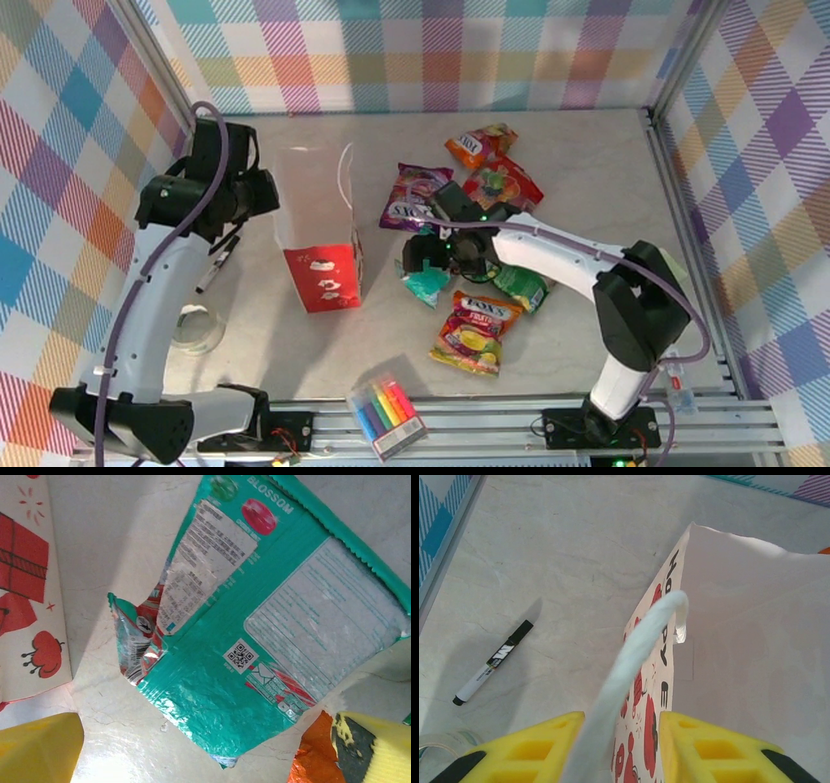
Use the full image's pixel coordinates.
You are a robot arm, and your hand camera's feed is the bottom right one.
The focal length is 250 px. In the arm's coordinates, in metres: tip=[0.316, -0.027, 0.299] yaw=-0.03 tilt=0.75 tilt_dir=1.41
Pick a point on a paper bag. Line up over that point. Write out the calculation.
Paper bag: at (740, 635)
Spot straight below the gripper: (599, 709)
Gap right in the picture: about 0.153 m
Gap up in the picture: about 0.080 m
Picture right, in the arm's axes = (cos(yaw), sin(yaw)) = (cos(-0.03), sin(-0.03)) = (1.000, -0.030)
Picture up, in the arm's axes = (-sin(yaw), cos(yaw)) = (0.030, 1.000)
Move = gap right * picture right + gap up * picture up = 0.153 * (1.000, -0.030) + 0.080 * (0.030, 1.000) = (0.155, 0.075) m
New position = tip + move = (0.316, -0.027) + (0.155, 0.075) = (0.471, 0.048) m
Distance to move = sqrt(0.155^2 + 0.075^2) = 0.172 m
Already lined up (within 0.02 m)? 0.172 >= 0.02, so no
